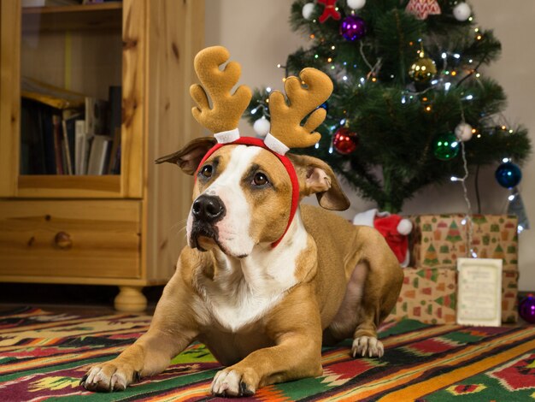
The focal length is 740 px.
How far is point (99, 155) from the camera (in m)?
3.107
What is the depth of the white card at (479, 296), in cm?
282.8
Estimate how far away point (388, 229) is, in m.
2.984
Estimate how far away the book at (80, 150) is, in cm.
317.0
